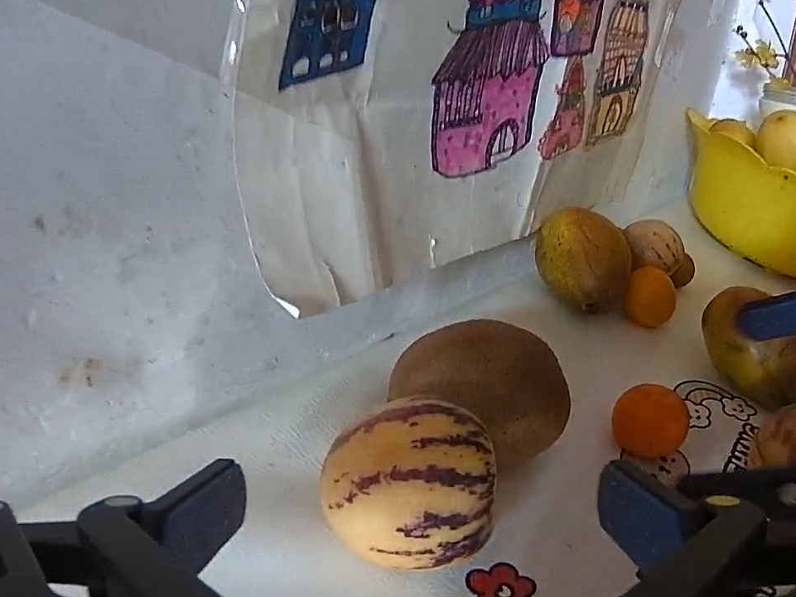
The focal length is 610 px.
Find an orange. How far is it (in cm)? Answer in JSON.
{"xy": [650, 421], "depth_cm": 23.3}
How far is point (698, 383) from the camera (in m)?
0.302
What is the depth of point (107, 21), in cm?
12.7
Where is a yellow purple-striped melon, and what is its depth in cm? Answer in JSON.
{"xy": [408, 494], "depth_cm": 15.0}
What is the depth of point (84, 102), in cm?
13.3
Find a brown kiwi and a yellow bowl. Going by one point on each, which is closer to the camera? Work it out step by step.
Brown kiwi: at (483, 387), depth ≈ 19.8 cm
Yellow bowl: at (777, 217), depth ≈ 42.6 cm
Depths: 19.8 < 42.6
Closer: brown kiwi
